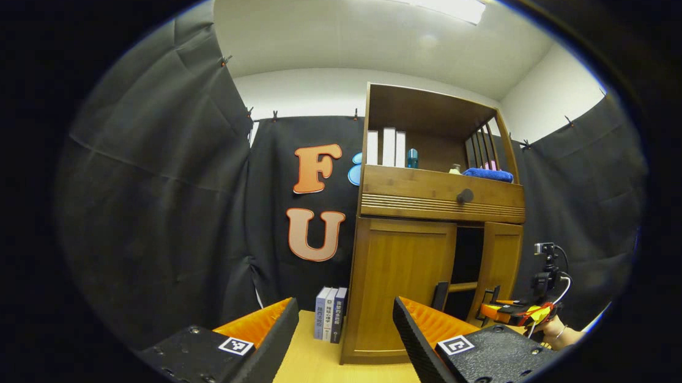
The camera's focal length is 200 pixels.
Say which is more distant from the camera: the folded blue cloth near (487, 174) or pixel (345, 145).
pixel (345, 145)
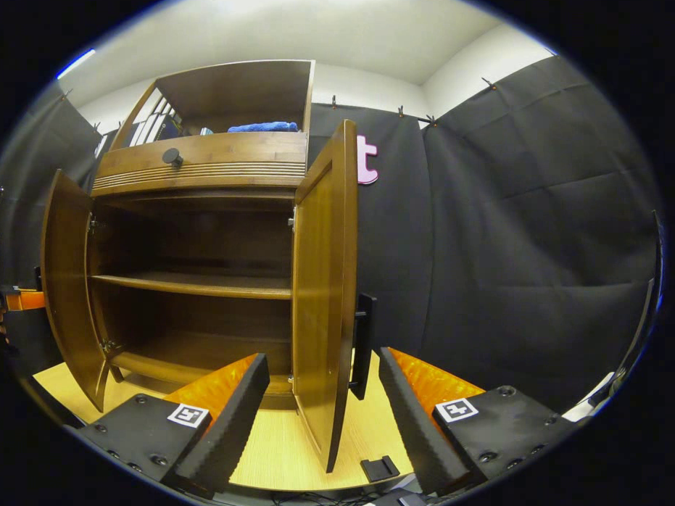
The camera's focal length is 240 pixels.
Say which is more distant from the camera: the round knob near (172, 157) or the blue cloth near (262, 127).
blue cloth
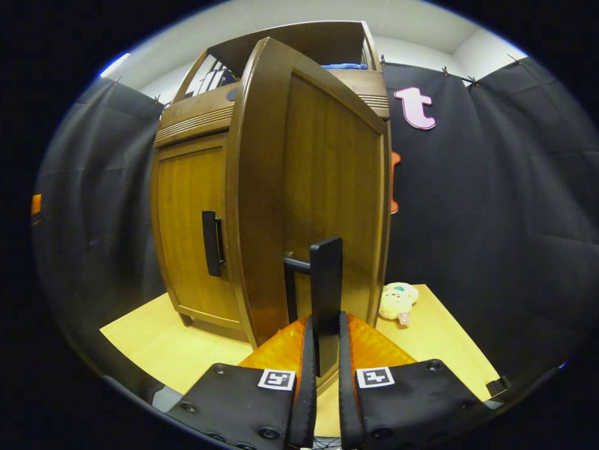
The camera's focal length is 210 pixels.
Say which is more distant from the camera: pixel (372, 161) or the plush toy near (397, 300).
plush toy near (397, 300)
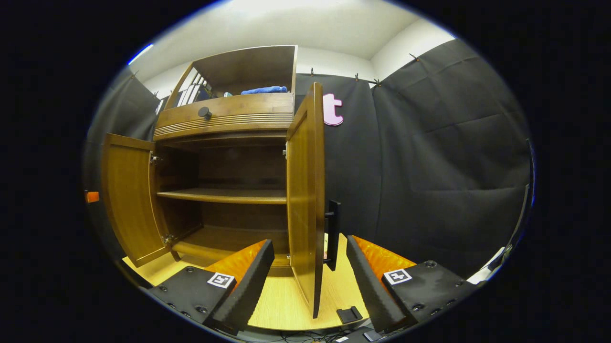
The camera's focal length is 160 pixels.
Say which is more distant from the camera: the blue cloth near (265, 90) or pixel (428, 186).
pixel (428, 186)
